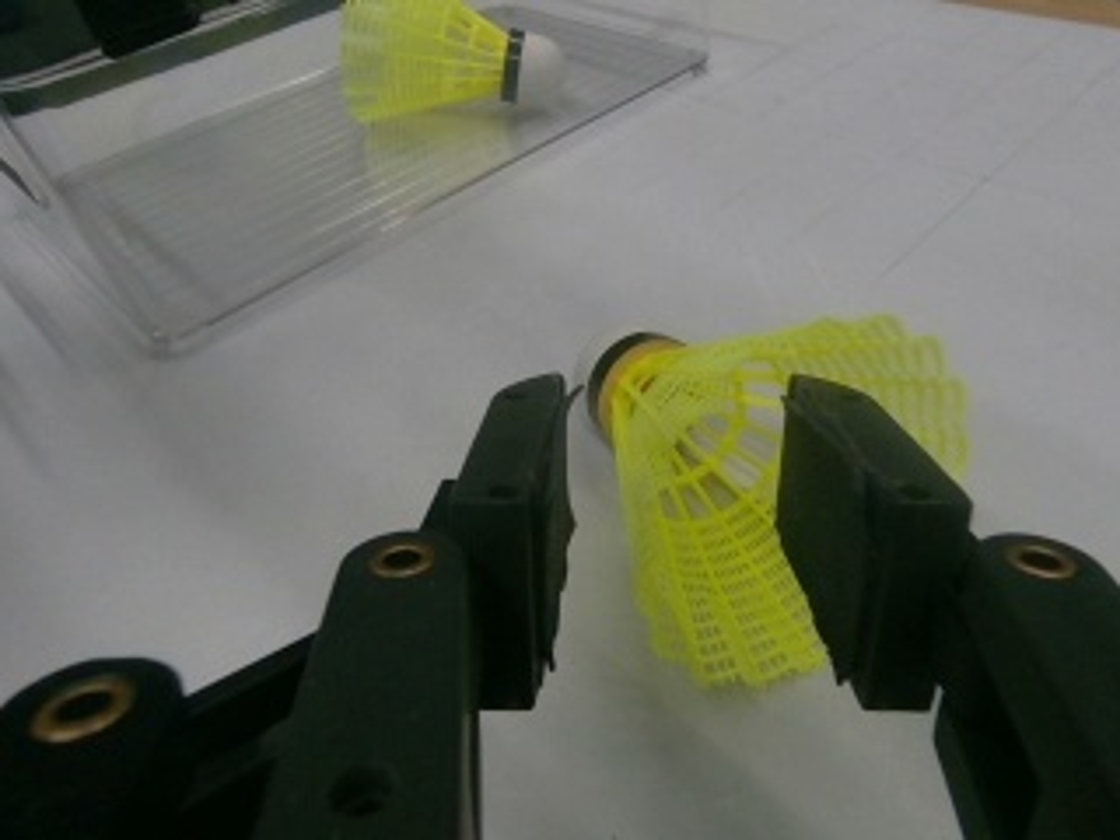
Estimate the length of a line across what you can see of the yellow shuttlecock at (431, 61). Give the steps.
Real size ≈ 8.1 cm
Edges: (344, 61), (561, 61)
Size in pixels = 561 − 344 = 217 px
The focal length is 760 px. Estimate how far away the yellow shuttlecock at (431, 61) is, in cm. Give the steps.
Distance = focal length × real size / size in pixels = 760 × 8.1 / 217 = 28.4 cm
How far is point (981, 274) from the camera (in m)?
0.210
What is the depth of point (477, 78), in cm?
28.8
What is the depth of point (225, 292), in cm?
23.2
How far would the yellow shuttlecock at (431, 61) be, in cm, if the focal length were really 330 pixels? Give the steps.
Distance = focal length × real size / size in pixels = 330 × 8.1 / 217 = 12.3 cm
